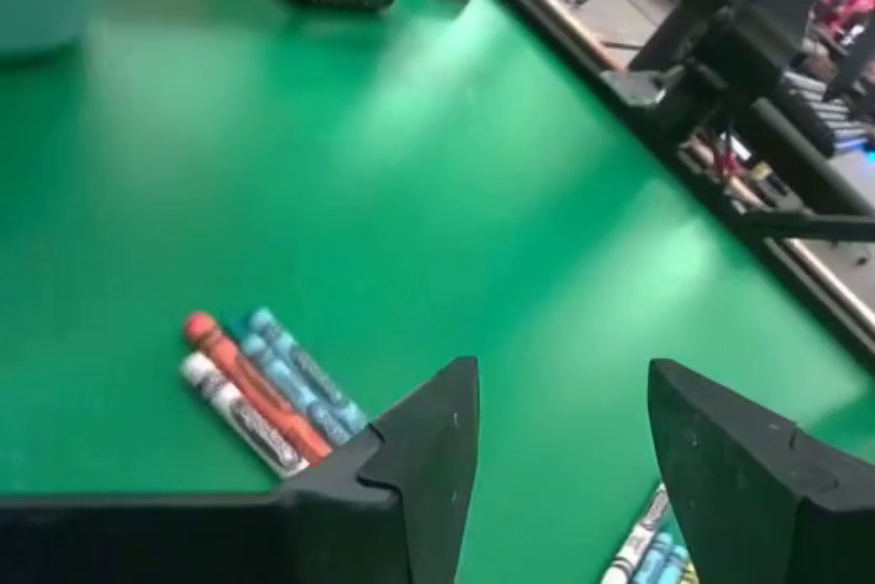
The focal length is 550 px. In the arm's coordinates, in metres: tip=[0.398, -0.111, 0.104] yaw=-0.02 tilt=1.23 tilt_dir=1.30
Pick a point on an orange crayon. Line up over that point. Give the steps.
Orange crayon: at (206, 334)
Going straight down, the gripper lands at: (346, 546)
Error right in the image ≈ -0.064 m
Error up in the image ≈ 0.053 m
Image right, in the arm's axes = (cos(yaw), sin(yaw)) = (cos(-0.02), sin(-0.02)) = (1.000, -0.020)
Image up, in the arm's axes = (-sin(yaw), cos(yaw)) = (0.020, 1.000)
Move = error right × image right + error up × image up = -0.064 × (1.000, -0.020) + 0.053 × (0.020, 1.000) = (-0.063, 0.054) m
New position = tip + move = (0.398, -0.111) + (-0.063, 0.054) = (0.335, -0.057) m
Distance to move = √((-0.063)² + 0.054²) = 0.083 m
Lined up before moving (within 0.02 m)? 0.083 ≥ 0.02, so no
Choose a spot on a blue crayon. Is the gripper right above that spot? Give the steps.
Blue crayon: at (266, 325)
Going straight down, the gripper lands at: (346, 546)
Error right in the image ≈ -0.047 m
Error up in the image ≈ 0.064 m
Image right, in the arm's axes = (cos(yaw), sin(yaw)) = (cos(-0.02), sin(-0.02)) = (1.000, -0.020)
Image up, in the arm's axes = (-sin(yaw), cos(yaw)) = (0.020, 1.000)
Move = error right × image right + error up × image up = -0.047 × (1.000, -0.020) + 0.064 × (0.020, 1.000) = (-0.046, 0.065) m
New position = tip + move = (0.398, -0.111) + (-0.046, 0.065) = (0.352, -0.046) m
Distance to move = √((-0.046)² + 0.065²) = 0.080 m
Lined up (within 0.02 m)? 0.080 ≥ 0.02, so no
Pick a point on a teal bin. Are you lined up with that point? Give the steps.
Teal bin: at (31, 10)
Going straight down, the gripper lands at: (346, 546)
Error right in the image ≈ -0.165 m
Error up in the image ≈ 0.142 m
Image right, in the arm's axes = (cos(yaw), sin(yaw)) = (cos(-0.02), sin(-0.02)) = (1.000, -0.020)
Image up, in the arm's axes = (-sin(yaw), cos(yaw)) = (0.020, 1.000)
Move = error right × image right + error up × image up = -0.165 × (1.000, -0.020) + 0.142 × (0.020, 1.000) = (-0.162, 0.145) m
New position = tip + move = (0.398, -0.111) + (-0.162, 0.145) = (0.236, 0.034) m
Distance to move = √((-0.162)² + 0.145²) = 0.217 m
Lined up (within 0.02 m)? 0.217 ≥ 0.02, so no
